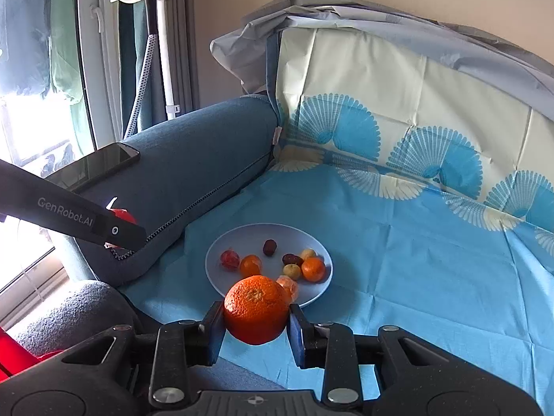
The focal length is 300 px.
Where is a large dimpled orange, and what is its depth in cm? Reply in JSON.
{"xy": [255, 310], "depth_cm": 11.9}
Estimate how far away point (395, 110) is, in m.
0.647
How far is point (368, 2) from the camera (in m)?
0.575
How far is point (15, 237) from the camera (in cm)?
90.7
